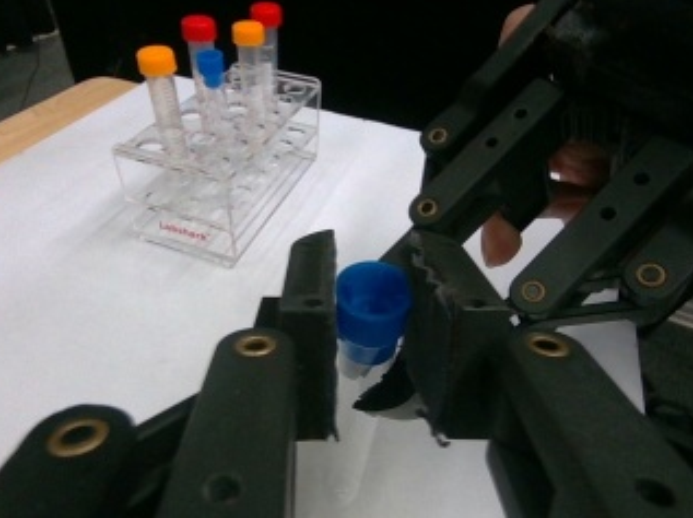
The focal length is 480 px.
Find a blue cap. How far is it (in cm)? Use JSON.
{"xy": [374, 293], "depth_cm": 10.4}
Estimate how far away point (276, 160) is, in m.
0.413
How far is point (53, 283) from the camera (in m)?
0.304
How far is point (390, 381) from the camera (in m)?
0.112
